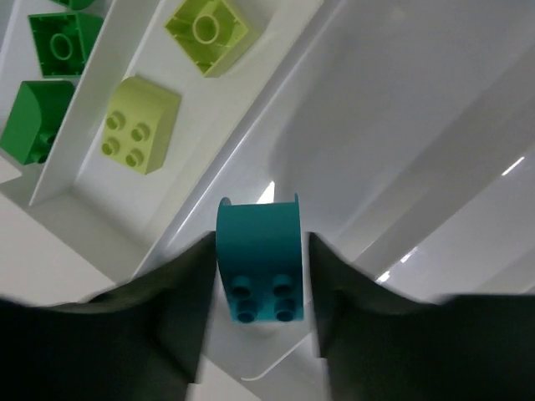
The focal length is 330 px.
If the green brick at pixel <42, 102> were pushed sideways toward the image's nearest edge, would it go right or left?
Left
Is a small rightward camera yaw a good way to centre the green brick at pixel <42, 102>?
No
